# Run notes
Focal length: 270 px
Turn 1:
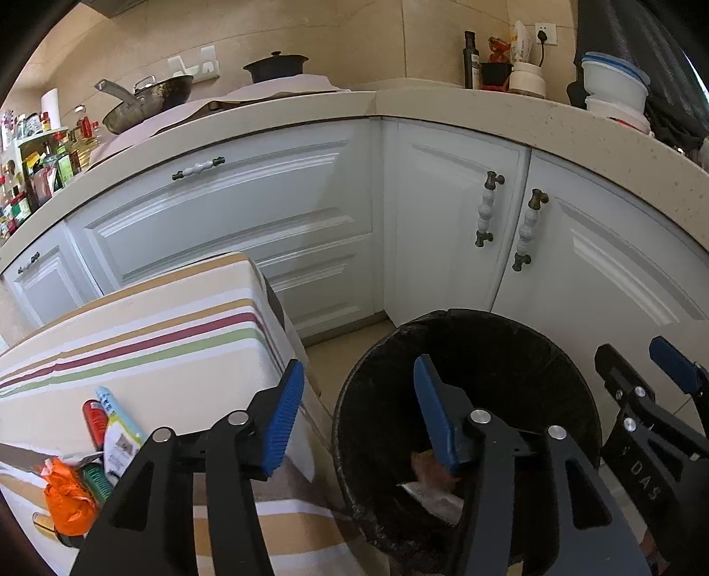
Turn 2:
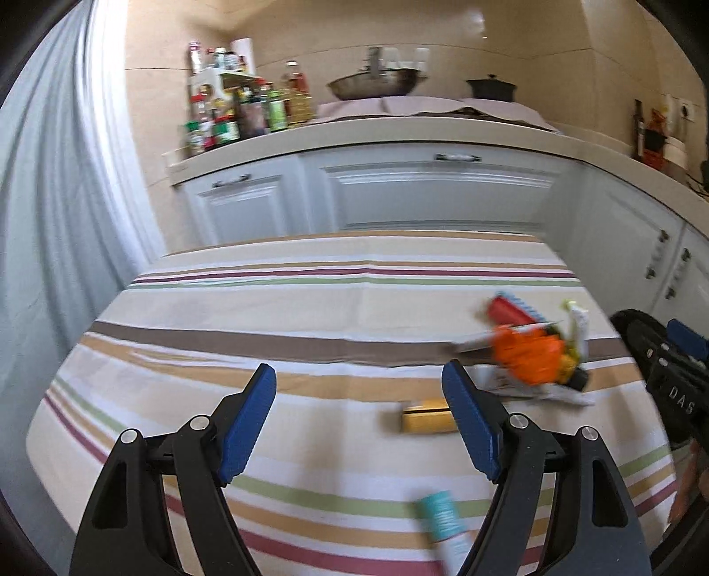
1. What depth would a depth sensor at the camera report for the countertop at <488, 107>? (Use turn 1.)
258 millimetres.
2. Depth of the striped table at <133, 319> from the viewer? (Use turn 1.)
223 millimetres.
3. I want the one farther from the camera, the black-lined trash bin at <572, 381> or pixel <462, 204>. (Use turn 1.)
Pixel <462, 204>.
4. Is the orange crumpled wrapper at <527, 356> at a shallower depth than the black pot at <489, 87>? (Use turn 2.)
Yes.
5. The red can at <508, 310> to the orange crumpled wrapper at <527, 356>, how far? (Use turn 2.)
83 millimetres.
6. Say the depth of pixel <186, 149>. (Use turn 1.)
405 millimetres.
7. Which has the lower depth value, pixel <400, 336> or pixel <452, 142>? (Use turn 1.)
Pixel <400, 336>.
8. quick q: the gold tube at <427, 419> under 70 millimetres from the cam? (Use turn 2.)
No.
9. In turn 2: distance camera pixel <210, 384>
216 millimetres.
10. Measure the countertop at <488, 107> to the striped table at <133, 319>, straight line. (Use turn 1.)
498 millimetres.
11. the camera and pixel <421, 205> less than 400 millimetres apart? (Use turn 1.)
No.
